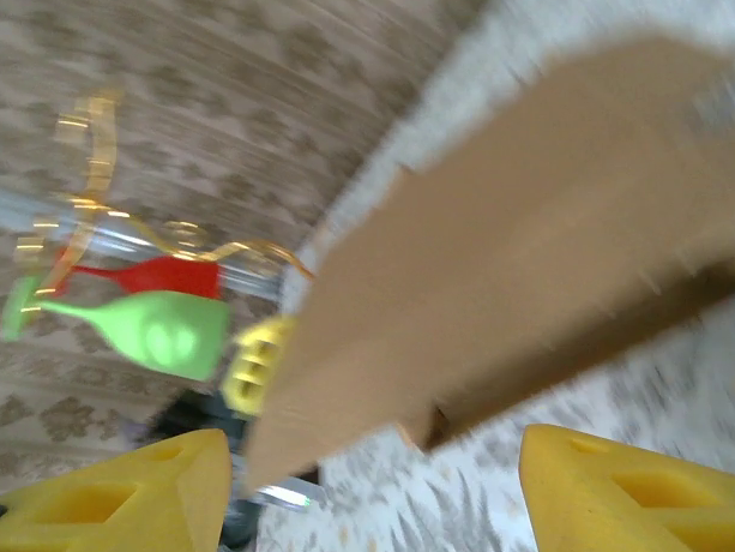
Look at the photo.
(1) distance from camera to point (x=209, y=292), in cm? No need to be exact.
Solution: That's 55 cm.
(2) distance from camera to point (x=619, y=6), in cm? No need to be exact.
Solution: That's 35 cm.
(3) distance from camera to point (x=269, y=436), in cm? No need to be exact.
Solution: That's 21 cm.
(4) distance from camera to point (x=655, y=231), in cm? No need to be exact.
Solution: That's 12 cm.
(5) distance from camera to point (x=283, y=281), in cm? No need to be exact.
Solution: That's 93 cm.
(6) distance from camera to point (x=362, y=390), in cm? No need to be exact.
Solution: That's 18 cm.
